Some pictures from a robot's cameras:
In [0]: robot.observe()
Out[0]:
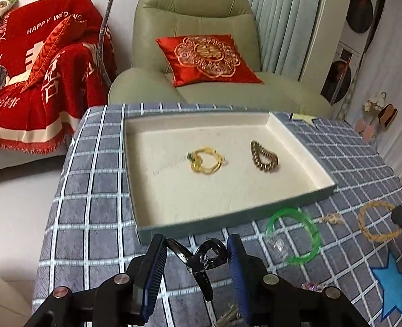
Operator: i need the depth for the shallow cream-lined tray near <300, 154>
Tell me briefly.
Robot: Roughly 0.349 m.
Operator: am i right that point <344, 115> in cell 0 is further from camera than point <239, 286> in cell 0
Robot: Yes.
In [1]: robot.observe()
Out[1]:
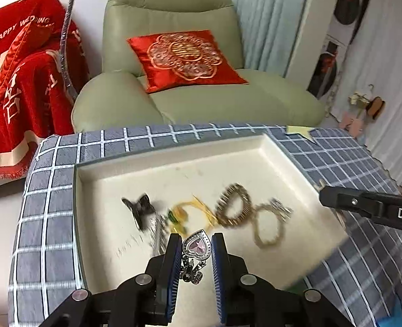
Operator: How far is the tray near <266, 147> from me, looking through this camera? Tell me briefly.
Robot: About 0.336 m.
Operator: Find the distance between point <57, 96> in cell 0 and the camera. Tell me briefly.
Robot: It's about 0.632 m away.
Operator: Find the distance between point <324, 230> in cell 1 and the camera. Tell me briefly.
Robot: About 0.240 m from the camera.
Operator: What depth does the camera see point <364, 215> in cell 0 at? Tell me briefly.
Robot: 0.274 m from the camera.
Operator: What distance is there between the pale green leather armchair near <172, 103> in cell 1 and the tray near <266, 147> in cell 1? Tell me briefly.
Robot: Roughly 0.403 m in a straight line.
